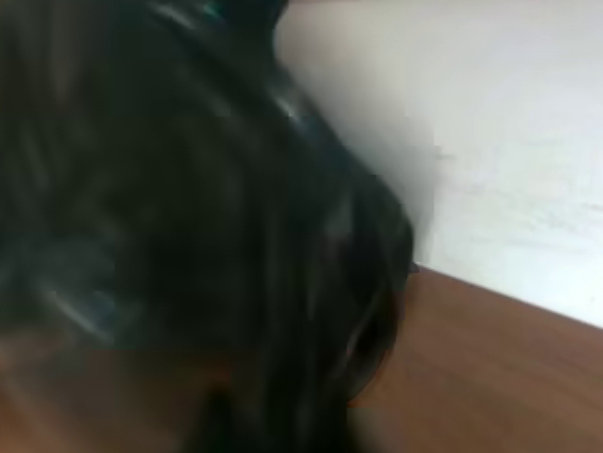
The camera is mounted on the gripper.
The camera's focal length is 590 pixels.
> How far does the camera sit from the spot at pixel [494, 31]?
24.0 inches
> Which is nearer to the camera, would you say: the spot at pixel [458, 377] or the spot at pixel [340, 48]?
The spot at pixel [458, 377]
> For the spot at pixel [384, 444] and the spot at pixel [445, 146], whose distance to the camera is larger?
The spot at pixel [445, 146]
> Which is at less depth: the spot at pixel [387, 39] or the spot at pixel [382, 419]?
The spot at pixel [382, 419]
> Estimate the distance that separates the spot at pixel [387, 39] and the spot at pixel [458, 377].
15.7 inches
